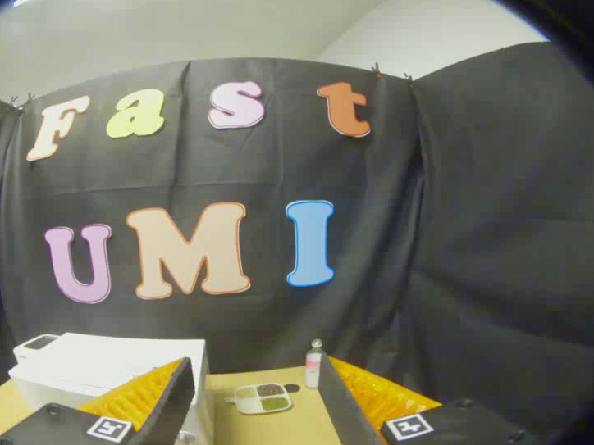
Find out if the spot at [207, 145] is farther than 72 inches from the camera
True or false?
False
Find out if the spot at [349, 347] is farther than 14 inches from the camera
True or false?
True
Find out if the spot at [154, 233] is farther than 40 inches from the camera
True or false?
False
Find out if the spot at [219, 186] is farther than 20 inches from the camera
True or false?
True
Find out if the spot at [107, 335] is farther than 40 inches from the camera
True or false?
False
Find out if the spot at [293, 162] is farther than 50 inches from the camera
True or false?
False
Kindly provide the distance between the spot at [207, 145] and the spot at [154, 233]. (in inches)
Approximately 14.2 inches
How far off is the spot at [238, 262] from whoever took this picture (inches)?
Approximately 30.1 inches
